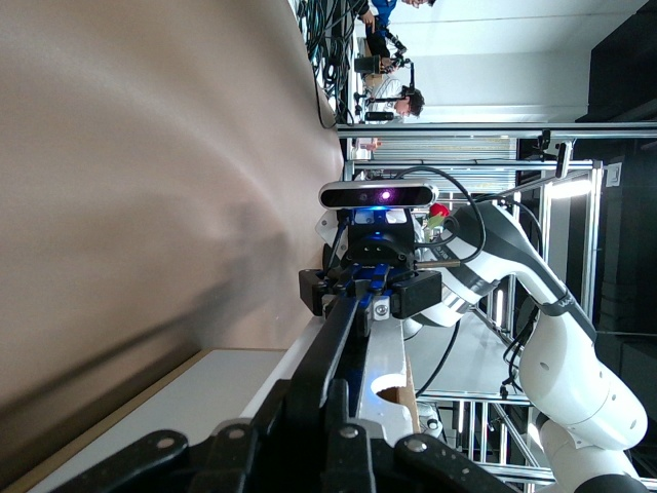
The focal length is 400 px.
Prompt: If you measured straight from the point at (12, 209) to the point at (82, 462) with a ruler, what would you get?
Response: About 6.2 inches

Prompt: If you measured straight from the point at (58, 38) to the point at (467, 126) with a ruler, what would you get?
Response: About 50.7 inches

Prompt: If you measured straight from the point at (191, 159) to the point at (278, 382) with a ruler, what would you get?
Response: About 11.3 inches

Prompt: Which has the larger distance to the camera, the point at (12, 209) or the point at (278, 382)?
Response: The point at (12, 209)

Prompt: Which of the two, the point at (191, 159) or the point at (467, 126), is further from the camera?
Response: The point at (467, 126)

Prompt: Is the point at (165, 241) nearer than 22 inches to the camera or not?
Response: Yes

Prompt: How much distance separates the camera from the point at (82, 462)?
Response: About 9.6 inches

